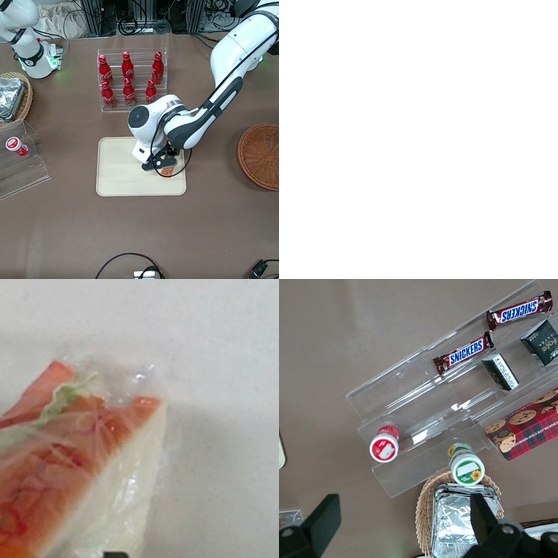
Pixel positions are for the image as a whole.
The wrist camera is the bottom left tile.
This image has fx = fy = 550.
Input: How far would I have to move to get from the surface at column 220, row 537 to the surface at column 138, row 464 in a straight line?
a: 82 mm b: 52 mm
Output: b
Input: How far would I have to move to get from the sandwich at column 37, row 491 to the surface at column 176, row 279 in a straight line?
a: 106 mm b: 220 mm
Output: a
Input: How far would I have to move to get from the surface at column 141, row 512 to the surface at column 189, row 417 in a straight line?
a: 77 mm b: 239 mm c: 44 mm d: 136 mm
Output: c
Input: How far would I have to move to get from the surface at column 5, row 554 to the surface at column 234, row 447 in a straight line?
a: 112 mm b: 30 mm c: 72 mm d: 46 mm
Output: a
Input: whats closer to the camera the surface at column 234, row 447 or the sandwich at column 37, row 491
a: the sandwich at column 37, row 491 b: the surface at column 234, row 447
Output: a
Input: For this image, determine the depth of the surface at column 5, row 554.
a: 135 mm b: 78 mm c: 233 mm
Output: a
